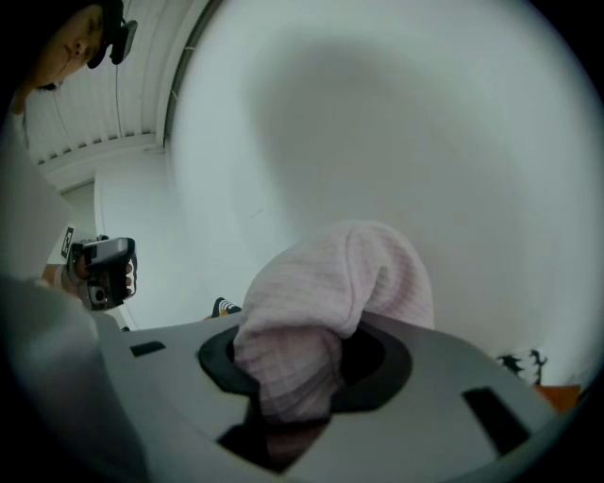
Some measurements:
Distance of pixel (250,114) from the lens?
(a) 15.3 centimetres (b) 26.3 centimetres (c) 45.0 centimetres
b
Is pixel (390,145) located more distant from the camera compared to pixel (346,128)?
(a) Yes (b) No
b
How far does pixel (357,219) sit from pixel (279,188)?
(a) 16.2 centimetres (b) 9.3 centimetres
a
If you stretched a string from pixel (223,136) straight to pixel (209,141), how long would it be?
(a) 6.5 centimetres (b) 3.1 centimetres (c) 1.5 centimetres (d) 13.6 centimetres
d
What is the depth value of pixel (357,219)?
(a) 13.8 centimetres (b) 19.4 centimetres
b
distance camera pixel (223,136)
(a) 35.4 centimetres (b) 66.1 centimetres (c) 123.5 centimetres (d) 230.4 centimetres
a
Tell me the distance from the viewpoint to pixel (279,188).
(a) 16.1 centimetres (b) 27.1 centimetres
b
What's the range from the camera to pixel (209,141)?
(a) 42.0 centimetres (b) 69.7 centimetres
a
